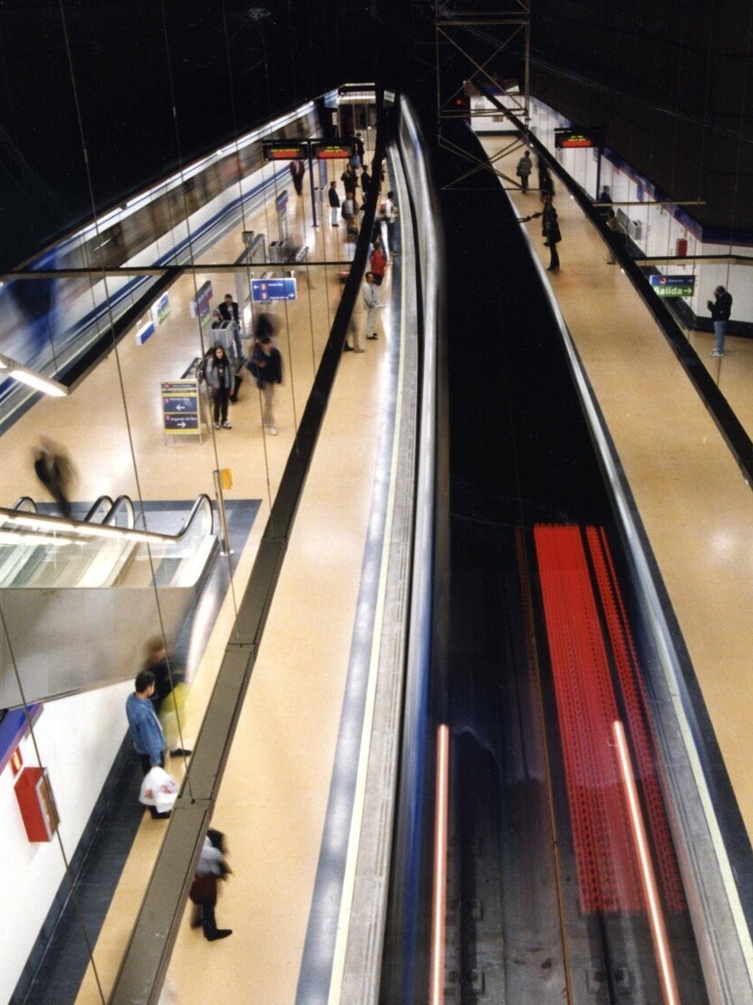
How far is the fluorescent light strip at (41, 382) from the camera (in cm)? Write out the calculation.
Edge pixels: (12, 369), (66, 395)
Real size ≈ 26.8 cm
Size in pixels = √((66 − 12)² + (395 − 369)²) = 60 px
Focal length ≈ 990 px
Depth = focal length × real size ÷ size in pixels = 990 × 26.8 ÷ 60 = 442.2 cm
